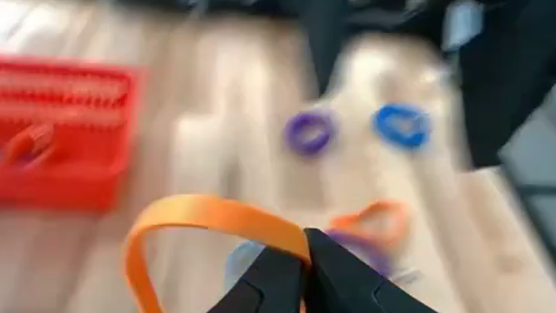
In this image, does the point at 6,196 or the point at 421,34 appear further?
the point at 421,34

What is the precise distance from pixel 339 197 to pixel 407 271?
0.264 ft

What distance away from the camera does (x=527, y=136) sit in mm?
2102

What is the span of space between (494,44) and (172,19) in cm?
42.6

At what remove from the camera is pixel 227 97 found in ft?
1.367

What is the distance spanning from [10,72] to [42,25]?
166mm

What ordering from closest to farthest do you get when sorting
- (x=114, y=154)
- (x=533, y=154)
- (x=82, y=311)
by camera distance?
(x=82, y=311) < (x=114, y=154) < (x=533, y=154)

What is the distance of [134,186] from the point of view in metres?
0.314

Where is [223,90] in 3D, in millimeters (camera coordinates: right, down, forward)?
(-56, -67, 424)

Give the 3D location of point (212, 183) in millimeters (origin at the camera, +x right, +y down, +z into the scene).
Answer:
(-54, 22, 332)

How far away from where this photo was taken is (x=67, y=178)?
246 millimetres

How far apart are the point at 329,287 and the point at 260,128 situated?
32.5 cm

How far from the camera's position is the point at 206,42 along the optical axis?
48.3 centimetres

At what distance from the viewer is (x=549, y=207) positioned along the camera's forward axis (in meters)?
1.746

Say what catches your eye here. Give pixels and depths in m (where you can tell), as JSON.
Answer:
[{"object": "strip", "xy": [290, 241], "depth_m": 0.091}, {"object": "orange rubber band", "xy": [197, 218]}]

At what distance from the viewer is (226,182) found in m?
0.337

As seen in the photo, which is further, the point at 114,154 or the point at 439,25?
the point at 439,25

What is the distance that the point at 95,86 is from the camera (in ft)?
1.059
